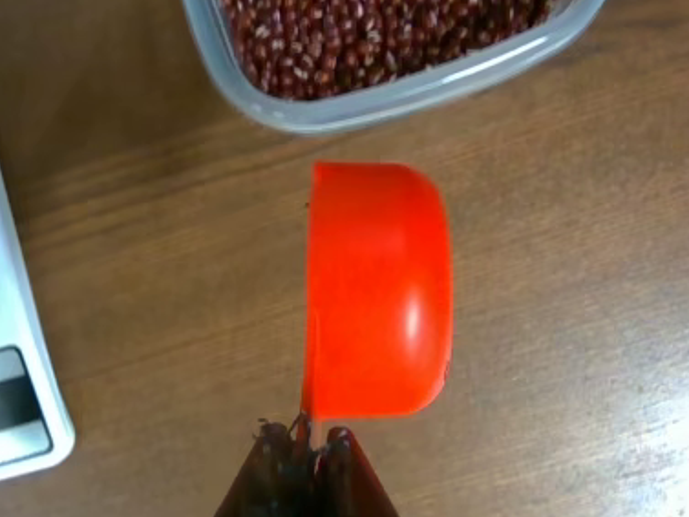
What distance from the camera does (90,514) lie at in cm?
29.7

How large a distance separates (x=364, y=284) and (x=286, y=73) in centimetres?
16.9

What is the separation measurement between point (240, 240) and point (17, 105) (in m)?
0.139

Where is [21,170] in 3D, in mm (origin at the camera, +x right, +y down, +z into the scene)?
(-169, -46, 299)

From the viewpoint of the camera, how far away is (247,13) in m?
0.239

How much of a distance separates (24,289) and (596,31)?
0.303 m

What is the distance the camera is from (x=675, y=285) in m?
0.286

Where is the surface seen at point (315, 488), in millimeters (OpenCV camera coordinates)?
(-4, 31, 80)

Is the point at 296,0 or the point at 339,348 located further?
the point at 296,0

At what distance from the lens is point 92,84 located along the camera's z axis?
298 millimetres

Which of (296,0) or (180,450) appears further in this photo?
(180,450)

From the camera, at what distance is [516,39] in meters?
0.217

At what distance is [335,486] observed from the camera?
0.072m

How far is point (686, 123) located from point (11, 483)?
379mm

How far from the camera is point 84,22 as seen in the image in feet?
0.978

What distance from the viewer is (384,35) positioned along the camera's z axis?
24.3 centimetres

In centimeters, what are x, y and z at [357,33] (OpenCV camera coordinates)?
(0.5, -9.3, 24.2)

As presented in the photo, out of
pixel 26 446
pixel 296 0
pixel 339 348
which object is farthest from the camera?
pixel 26 446

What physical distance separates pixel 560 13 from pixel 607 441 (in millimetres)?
194

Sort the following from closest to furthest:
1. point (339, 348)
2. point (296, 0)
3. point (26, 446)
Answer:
point (339, 348) → point (296, 0) → point (26, 446)

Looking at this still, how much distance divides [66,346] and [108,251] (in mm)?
53

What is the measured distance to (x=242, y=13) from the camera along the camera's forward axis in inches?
9.40

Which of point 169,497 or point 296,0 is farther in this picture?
point 169,497
